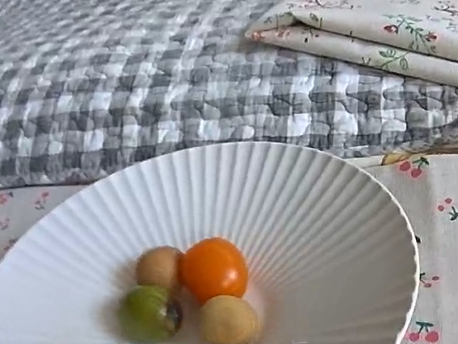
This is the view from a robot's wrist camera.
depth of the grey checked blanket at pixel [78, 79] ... 44.3cm
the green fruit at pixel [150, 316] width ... 3.0cm
